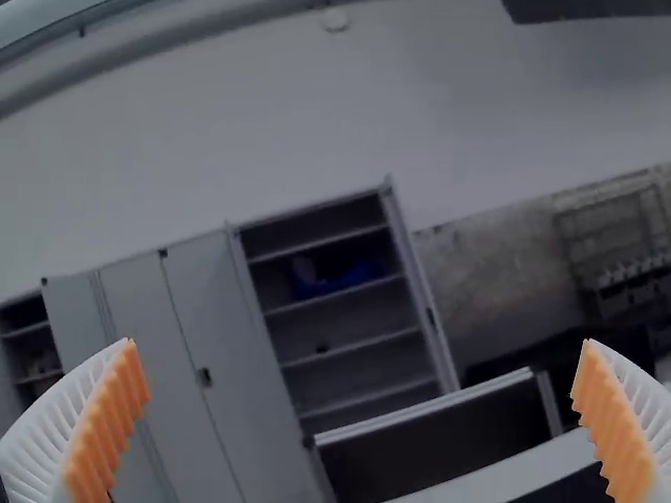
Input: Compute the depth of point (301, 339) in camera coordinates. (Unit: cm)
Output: It's about 377.7 centimetres away.
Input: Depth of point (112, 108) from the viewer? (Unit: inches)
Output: It's about 149.8 inches away.
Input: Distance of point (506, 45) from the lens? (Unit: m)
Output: Close to 4.291 metres.
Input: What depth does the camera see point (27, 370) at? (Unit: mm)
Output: Approximately 3468 millimetres.
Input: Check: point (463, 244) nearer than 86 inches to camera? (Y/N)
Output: N
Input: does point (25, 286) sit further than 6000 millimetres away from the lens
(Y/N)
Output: N
